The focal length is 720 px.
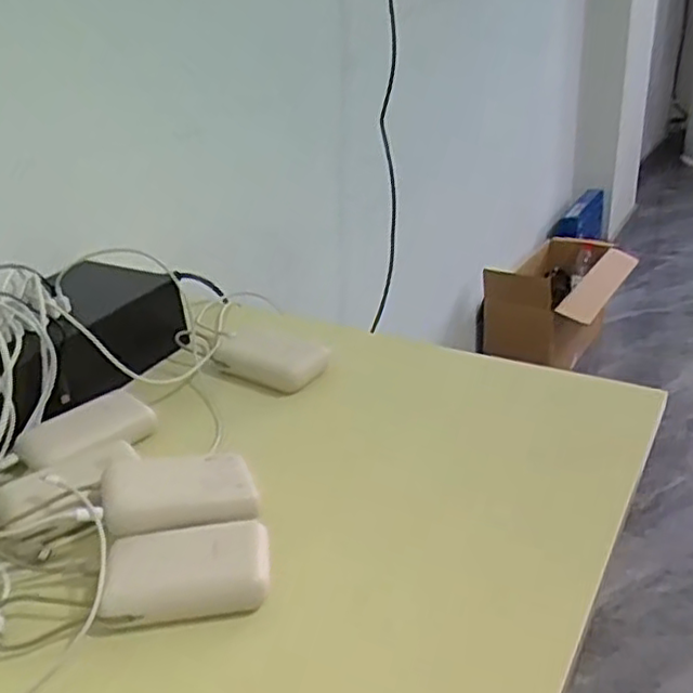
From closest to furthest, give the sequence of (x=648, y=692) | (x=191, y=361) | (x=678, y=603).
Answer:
(x=191, y=361), (x=648, y=692), (x=678, y=603)

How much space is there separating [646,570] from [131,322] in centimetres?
114.8

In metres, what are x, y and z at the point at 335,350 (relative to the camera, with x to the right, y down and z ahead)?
(-0.011, 0.004, 0.683)

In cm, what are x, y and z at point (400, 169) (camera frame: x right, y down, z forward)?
(16.9, -56.0, 228.8)

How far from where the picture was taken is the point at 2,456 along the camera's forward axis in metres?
0.586

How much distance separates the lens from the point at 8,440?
587 millimetres

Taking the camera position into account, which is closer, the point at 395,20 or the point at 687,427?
the point at 395,20

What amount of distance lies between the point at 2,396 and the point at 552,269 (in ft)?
6.235

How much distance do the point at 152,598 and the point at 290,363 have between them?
0.292 m

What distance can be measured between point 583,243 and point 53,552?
1.943 meters

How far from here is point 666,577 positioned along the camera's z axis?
1374 millimetres

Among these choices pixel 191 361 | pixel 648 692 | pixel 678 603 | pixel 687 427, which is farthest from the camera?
pixel 687 427

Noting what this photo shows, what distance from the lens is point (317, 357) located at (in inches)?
26.76

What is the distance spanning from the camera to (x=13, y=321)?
59.7 cm

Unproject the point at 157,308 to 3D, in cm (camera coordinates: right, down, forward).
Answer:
(-18.6, -3.8, 71.4)

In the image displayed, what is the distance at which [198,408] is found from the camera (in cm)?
67.8

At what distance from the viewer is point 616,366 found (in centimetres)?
217.1

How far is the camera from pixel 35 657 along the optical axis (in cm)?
42.9

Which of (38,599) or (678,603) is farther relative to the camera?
(678,603)

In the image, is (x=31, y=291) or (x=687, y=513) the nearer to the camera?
(x=31, y=291)

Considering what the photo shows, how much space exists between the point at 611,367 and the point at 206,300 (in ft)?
5.350

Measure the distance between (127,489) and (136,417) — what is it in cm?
12.4

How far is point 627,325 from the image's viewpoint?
225.5 cm
